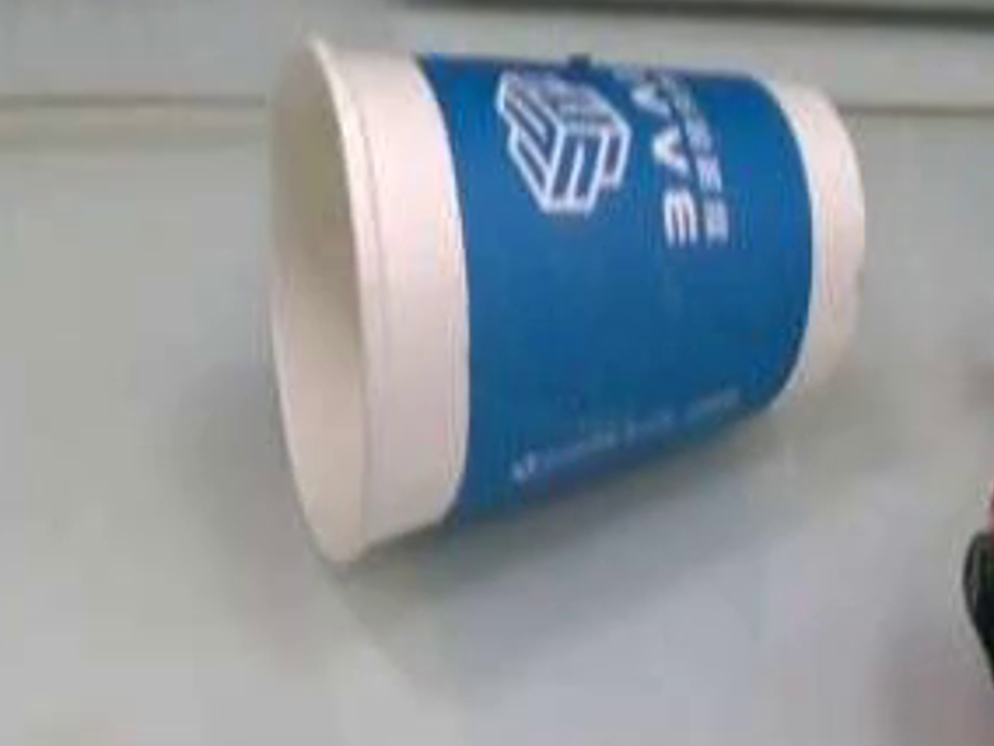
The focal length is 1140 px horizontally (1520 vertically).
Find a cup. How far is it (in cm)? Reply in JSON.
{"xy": [551, 267], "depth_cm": 21.6}
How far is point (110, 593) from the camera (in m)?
0.255
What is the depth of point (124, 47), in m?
0.471
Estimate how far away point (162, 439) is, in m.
0.292
